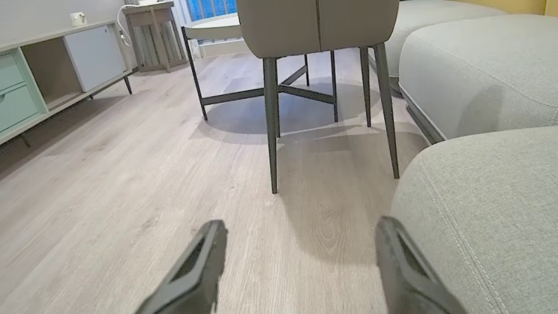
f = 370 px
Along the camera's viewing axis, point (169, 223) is 1.10 metres out.
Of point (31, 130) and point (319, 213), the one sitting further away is point (31, 130).
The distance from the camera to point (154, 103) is 2.42 metres.
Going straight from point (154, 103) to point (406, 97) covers 1.60 metres.
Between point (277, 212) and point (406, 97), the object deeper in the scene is point (406, 97).
